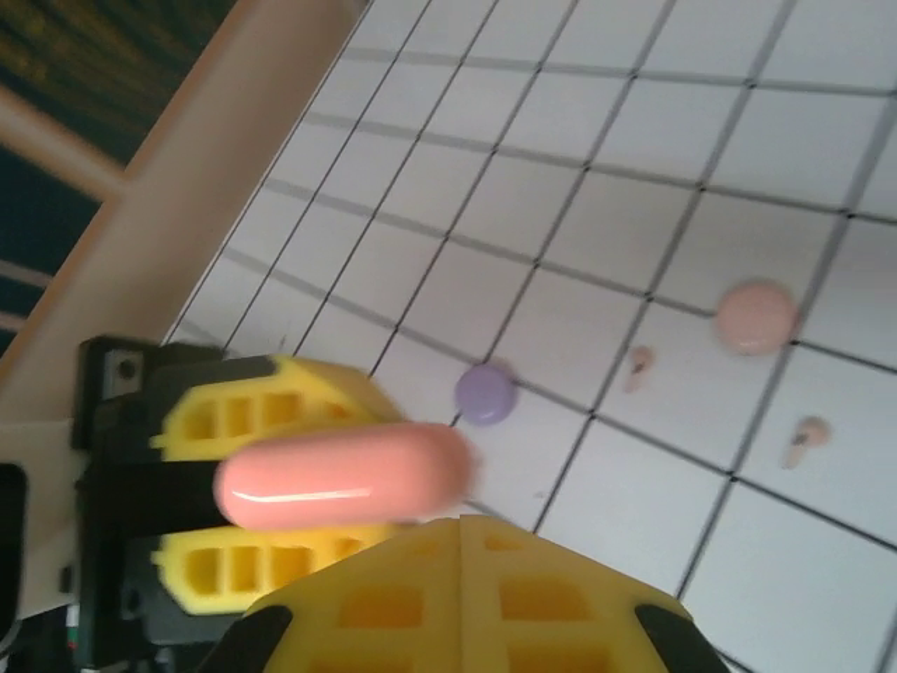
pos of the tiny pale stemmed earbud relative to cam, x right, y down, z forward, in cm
(14.1, 1.9, 40.4)

